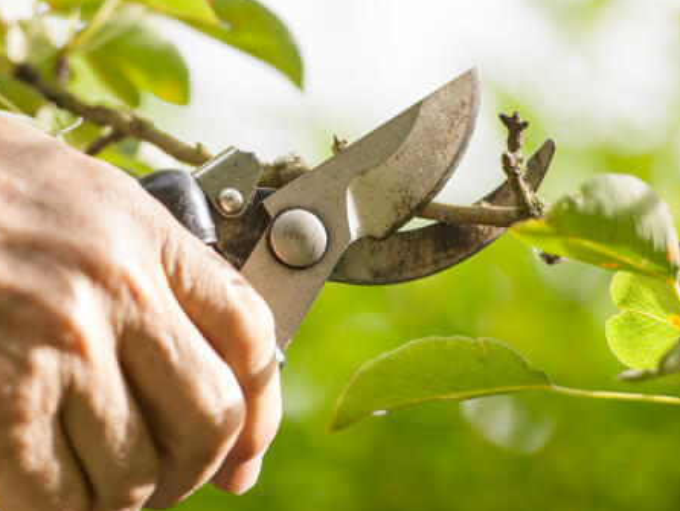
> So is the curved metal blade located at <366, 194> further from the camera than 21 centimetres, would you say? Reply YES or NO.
YES
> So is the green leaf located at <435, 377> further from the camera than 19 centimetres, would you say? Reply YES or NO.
YES
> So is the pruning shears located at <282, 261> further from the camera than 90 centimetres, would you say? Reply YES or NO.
NO
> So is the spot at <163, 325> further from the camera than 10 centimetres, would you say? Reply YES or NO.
YES
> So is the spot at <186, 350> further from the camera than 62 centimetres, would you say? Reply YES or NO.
NO
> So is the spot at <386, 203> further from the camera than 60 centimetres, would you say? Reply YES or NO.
NO
